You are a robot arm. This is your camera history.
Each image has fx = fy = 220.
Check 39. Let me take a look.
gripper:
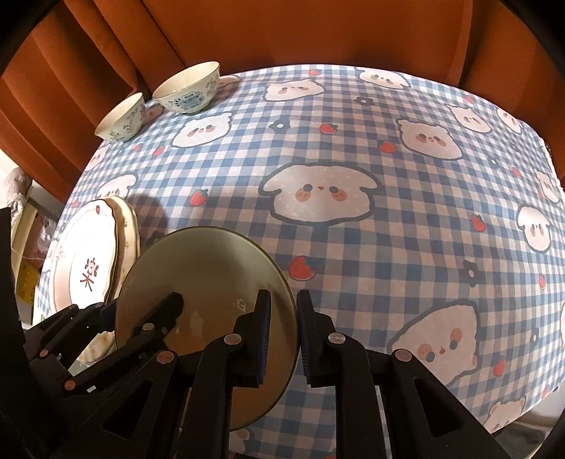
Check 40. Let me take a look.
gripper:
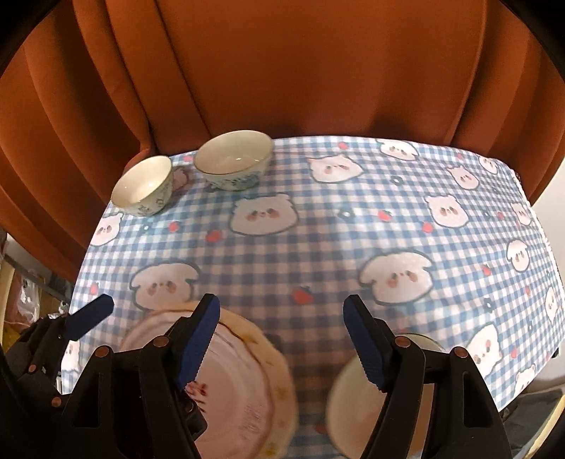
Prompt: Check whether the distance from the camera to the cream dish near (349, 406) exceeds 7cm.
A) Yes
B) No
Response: A

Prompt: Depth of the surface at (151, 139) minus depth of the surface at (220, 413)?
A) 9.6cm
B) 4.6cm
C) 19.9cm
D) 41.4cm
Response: C

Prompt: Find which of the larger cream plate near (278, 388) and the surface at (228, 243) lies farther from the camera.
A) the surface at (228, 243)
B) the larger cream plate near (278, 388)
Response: A

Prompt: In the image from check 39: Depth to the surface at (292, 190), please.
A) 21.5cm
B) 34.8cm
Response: A

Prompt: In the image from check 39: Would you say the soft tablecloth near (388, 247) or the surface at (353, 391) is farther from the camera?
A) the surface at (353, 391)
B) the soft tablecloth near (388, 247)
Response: B

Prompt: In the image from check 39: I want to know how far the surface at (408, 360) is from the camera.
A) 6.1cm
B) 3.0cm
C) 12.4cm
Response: A

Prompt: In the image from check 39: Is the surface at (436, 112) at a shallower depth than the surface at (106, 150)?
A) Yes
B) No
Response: A

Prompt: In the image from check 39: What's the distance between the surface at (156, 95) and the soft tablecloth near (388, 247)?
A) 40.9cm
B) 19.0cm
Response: A

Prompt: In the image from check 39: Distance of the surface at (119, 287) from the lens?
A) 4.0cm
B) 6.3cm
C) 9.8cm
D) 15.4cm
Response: D

